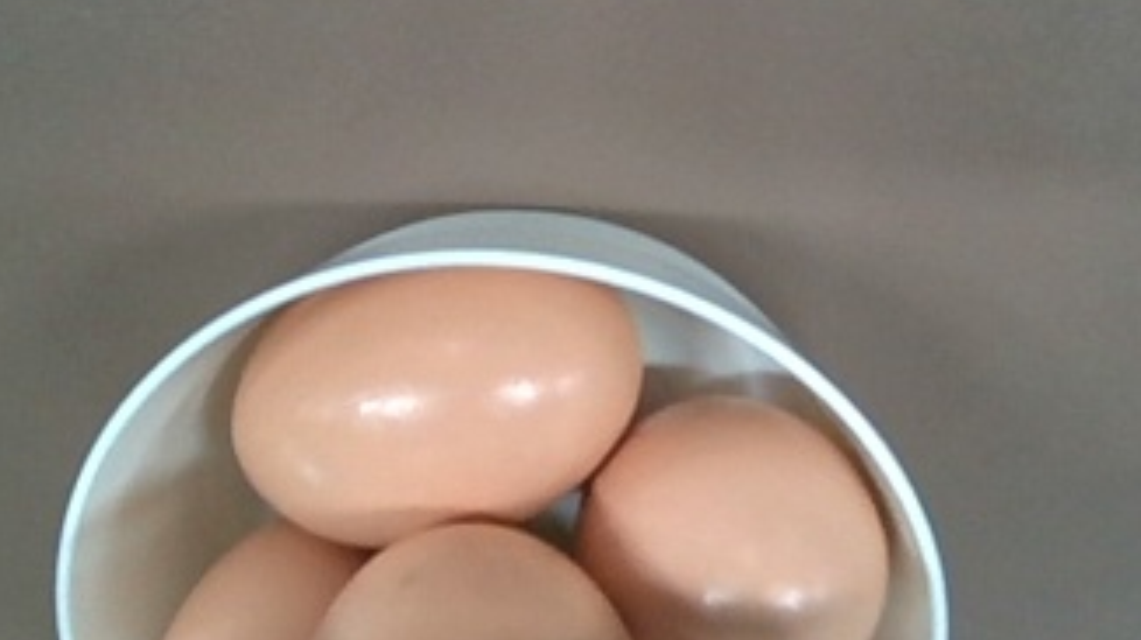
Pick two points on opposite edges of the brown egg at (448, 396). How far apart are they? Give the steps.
Physical span ≈ 5.5 cm
Opposite edges: (232, 439), (638, 360)
Span in pixels = √((638 − 232)² + (439 − 360)²) = 414 px
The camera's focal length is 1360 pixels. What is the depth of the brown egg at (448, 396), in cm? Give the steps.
Distance = focal length × physical span ÷ span in pixels = 1360 × 5.5 ÷ 414 = 18.1 cm
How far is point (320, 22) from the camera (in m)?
0.20
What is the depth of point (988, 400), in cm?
21.2
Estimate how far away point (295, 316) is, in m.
0.18
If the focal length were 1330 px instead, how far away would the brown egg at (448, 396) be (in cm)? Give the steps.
Distance = focal length × physical span ÷ span in pixels = 1330 × 5.5 ÷ 414 = 17.7 cm
